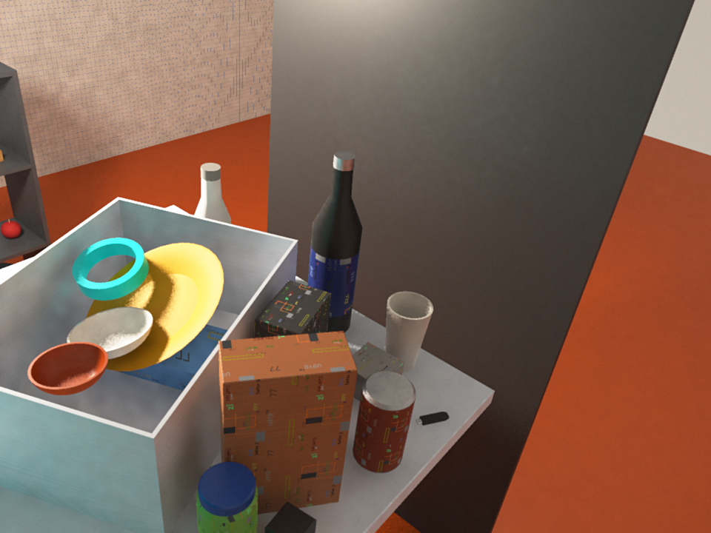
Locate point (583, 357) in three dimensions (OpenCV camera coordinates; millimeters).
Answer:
(886, 356, 2390)

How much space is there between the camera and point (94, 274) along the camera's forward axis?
0.944 metres

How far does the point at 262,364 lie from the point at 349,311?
38.7 cm

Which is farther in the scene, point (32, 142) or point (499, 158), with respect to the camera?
point (32, 142)

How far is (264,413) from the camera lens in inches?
24.70

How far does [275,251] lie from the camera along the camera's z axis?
0.930 m

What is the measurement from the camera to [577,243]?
3.530 ft

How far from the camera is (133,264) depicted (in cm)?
88.6

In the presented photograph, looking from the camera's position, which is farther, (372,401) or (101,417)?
(101,417)

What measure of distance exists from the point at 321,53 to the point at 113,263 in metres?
0.611

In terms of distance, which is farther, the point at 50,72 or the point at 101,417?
the point at 50,72

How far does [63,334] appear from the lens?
2.964ft

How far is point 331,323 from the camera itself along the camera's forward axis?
3.235 ft

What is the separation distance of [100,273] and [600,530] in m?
1.545

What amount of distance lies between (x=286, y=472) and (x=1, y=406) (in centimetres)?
30.5

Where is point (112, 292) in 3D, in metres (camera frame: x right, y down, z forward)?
(-0.326, 0.035, 0.826)

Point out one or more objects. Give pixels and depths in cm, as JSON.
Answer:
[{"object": "can", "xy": [383, 421], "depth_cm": 73.0}, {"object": "bottle", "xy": [337, 244], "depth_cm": 90.3}]

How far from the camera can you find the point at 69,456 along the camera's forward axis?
0.643 meters
